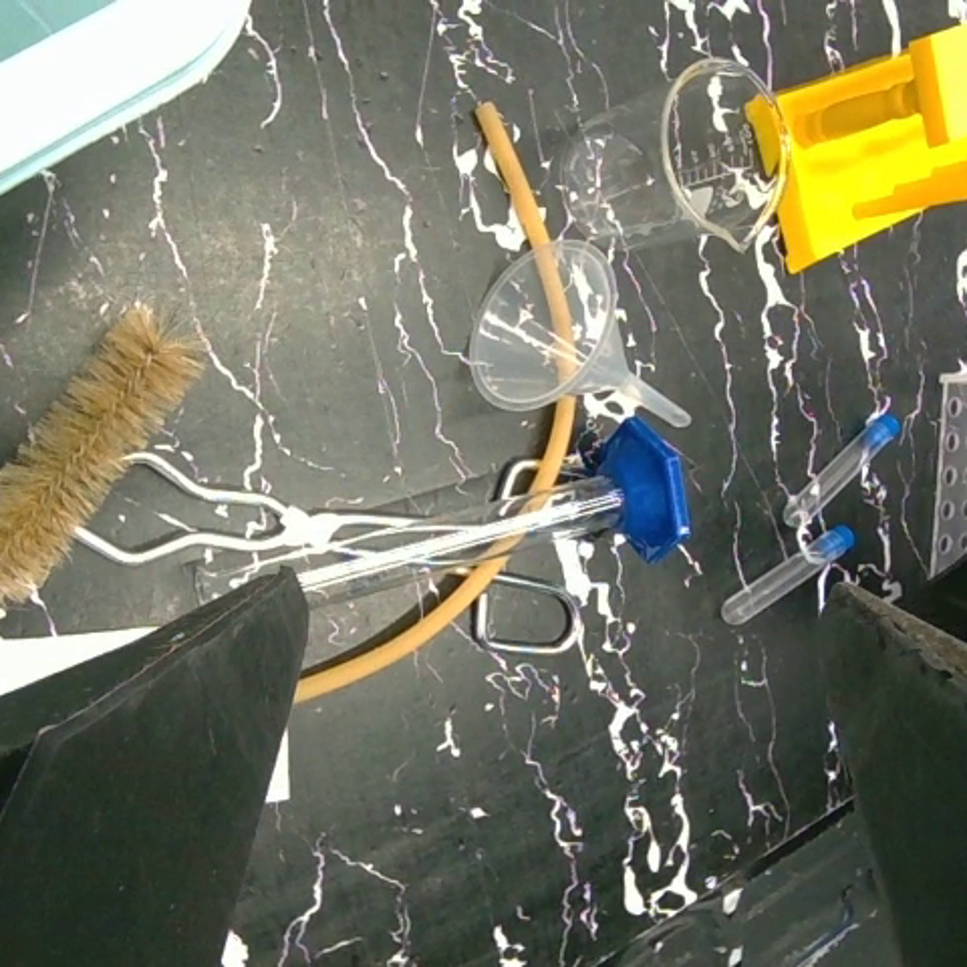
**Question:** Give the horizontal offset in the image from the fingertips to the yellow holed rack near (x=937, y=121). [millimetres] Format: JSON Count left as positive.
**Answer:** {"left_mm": -139}

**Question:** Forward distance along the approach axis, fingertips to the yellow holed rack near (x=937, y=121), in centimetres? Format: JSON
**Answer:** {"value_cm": 22.9}

